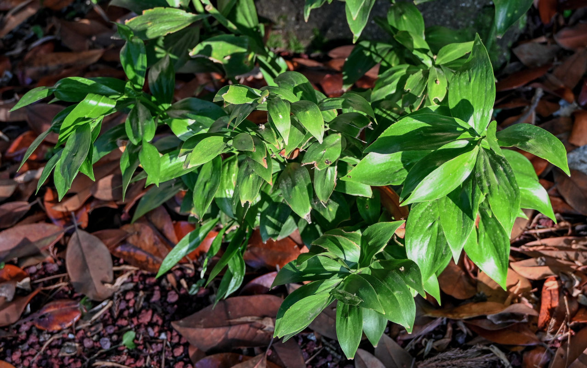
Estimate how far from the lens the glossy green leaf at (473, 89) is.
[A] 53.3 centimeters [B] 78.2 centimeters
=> [B]
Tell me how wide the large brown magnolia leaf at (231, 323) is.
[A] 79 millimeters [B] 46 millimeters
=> [A]
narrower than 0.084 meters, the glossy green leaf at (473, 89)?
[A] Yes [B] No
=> [A]
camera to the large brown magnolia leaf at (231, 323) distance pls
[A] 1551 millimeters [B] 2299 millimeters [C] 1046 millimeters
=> [C]
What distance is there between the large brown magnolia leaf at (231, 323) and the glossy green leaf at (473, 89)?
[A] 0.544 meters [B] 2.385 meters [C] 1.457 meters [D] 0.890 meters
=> [A]
